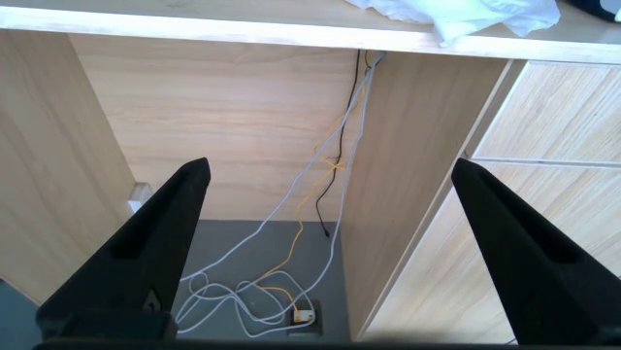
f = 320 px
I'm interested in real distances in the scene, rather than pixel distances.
Measured point to point, the point at 227,164 and the point at 300,329 are 22.0 inches apart.
In this photo, of the point at 553,42 and the point at 468,272, the one closer to the camera is the point at 553,42.
Of the point at 464,60 and the point at 355,66, the camera is closer to the point at 464,60.
The point at 464,60 and the point at 355,66 sit about 16.8 inches from each other.
Looking through the camera, the point at 312,312 is about 40.7 inches away.
The range from the camera to the point at 227,164 is 40.8 inches.
The distance of the point at 468,272 from the point at 553,42 is about 17.0 inches.
